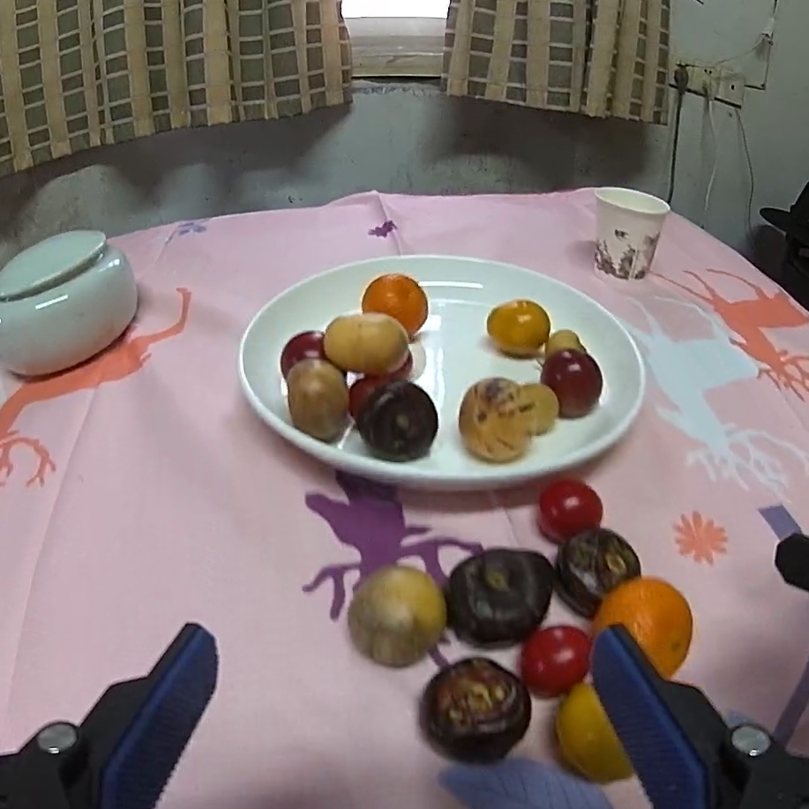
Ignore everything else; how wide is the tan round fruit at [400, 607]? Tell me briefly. Around 3.8 centimetres, I'd say.
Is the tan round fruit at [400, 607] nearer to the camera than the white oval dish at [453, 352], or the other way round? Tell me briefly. Should be the tan round fruit.
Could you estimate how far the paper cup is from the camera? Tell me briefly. Approximately 40.4 centimetres.
